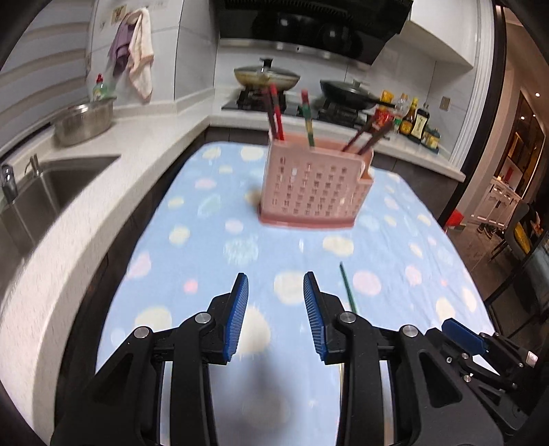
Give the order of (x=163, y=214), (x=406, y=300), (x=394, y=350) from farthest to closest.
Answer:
(x=163, y=214) → (x=406, y=300) → (x=394, y=350)

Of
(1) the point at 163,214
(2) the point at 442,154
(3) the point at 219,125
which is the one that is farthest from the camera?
(2) the point at 442,154

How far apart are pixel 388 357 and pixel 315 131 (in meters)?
0.762

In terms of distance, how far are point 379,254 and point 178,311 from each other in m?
0.326

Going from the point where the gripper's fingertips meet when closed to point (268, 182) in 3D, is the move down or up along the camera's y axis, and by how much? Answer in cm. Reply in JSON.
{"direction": "up", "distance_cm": 9.5}

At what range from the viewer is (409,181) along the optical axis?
0.852 m

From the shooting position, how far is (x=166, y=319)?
8.00 inches

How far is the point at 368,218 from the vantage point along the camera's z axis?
0.411 metres

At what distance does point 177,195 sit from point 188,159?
23.5 centimetres

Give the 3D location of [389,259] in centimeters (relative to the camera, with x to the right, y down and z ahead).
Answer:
(20.4, 6.5, 33.2)

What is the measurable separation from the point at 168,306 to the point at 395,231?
1.415ft

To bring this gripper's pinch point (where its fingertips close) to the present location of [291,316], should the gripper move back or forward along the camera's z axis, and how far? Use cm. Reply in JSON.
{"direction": "forward", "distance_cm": 10.8}

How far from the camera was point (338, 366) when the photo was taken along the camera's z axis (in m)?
0.193

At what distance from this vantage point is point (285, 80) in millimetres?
766

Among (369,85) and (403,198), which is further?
(369,85)

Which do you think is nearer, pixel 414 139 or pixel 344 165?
pixel 344 165

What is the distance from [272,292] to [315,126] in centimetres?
65.3

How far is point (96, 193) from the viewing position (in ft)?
0.849

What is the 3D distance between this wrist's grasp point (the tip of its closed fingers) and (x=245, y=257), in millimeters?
169

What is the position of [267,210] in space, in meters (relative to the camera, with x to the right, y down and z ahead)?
(-0.012, -0.019, 0.344)

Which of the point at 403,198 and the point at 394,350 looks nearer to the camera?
the point at 394,350

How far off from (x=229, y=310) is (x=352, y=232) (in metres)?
0.330

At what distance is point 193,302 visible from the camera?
0.227 meters

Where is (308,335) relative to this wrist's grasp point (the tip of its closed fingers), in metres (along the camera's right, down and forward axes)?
(0.040, 0.098, 0.091)

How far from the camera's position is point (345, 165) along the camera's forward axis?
0.952 feet

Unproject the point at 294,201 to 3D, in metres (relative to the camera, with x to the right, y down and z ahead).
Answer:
(0.031, -0.034, 0.330)

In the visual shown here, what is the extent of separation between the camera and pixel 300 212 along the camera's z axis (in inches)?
13.64
